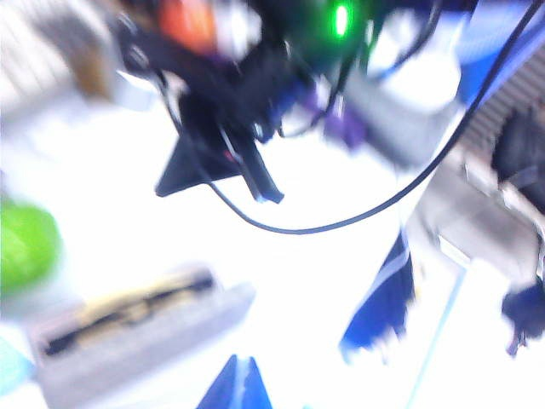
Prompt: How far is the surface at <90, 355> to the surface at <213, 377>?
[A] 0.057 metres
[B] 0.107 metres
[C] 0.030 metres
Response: B

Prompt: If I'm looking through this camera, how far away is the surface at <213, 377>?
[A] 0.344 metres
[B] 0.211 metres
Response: A

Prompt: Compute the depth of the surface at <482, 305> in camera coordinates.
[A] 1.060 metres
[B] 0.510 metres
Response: B

